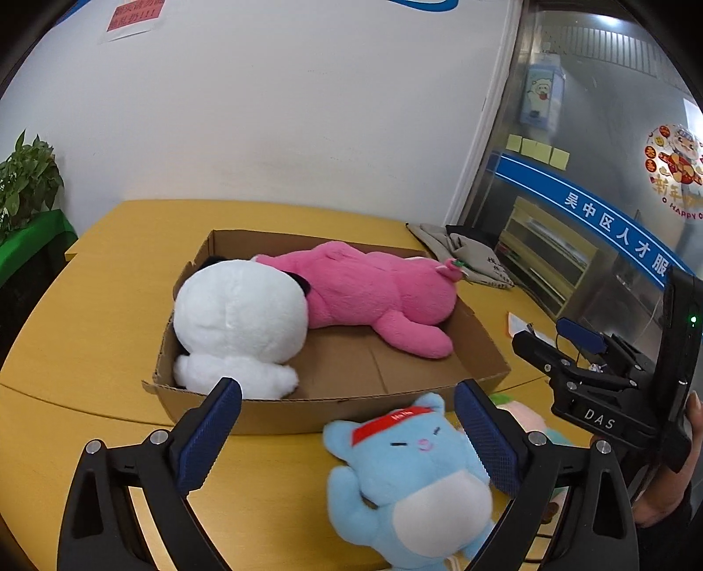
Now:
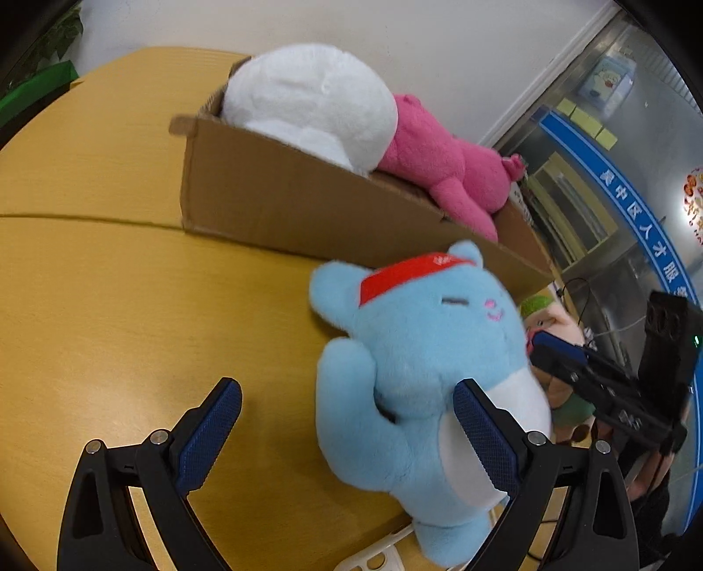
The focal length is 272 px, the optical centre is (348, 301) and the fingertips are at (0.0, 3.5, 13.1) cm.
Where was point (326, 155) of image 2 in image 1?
[246, 374]
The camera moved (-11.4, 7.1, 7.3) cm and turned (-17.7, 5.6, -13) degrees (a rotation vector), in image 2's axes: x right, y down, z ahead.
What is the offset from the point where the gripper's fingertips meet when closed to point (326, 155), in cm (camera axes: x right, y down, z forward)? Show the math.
Same point in image 1: (246, 374)
Lens distortion: too large to triangulate
Estimated depth ≈ 17.4 cm
Right of the camera ≈ -1.6 cm
Down from the camera ≈ -10.5 cm
Offset = (right, down, depth) − fingertips = (-1.6, -10.5, 17.4) − (0.0, 3.5, 13.1) = (-1.6, -14.0, 4.3) cm
Between the fingers? no
